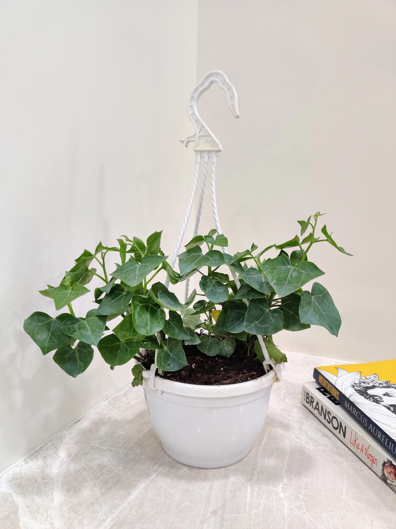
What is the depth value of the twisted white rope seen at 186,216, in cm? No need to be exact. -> 68 cm
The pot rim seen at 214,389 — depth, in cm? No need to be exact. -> 61 cm
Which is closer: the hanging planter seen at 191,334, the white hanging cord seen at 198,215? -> the hanging planter
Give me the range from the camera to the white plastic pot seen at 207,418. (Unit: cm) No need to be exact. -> 62 cm
